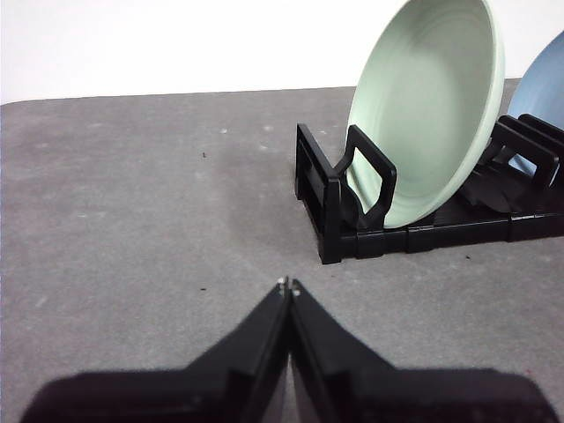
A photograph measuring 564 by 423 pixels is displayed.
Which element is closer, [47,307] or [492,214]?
[47,307]

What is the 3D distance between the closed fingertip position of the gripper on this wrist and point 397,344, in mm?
155

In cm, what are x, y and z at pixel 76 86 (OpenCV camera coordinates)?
(-36.3, -21.4, 68.8)

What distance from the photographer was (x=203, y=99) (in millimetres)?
689

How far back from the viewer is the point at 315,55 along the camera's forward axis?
0.73 m

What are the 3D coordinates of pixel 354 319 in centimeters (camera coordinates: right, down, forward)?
(4.5, 7.4, 27.6)

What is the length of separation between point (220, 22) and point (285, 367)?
2.195ft

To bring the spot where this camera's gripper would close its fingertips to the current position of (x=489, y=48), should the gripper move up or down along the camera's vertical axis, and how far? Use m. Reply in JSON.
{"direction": "up", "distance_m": 0.132}

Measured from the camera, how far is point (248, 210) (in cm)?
39.2

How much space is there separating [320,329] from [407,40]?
0.34 meters

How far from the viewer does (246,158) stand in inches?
19.39

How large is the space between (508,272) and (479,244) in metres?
0.04

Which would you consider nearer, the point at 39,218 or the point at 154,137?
the point at 39,218

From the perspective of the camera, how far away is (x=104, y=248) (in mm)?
340

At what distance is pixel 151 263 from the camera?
323mm

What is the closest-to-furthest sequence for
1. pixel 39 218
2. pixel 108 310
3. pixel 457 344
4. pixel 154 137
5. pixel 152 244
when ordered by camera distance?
1. pixel 457 344
2. pixel 108 310
3. pixel 152 244
4. pixel 39 218
5. pixel 154 137

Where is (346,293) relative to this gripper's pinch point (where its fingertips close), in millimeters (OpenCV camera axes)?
(43, 33, 164)

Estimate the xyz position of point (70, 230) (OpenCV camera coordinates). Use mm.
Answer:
(-195, 16, 361)

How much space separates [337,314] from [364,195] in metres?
0.14

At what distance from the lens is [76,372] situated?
0.785ft

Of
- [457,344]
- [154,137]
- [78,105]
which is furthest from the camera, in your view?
[78,105]

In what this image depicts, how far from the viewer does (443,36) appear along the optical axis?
32.5cm

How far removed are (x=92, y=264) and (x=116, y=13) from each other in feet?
1.63

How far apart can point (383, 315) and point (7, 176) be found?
0.43 metres

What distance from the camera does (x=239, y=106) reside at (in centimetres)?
65.8

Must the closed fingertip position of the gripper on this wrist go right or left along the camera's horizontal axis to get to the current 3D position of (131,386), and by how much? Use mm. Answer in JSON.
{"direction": "left", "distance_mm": 21}
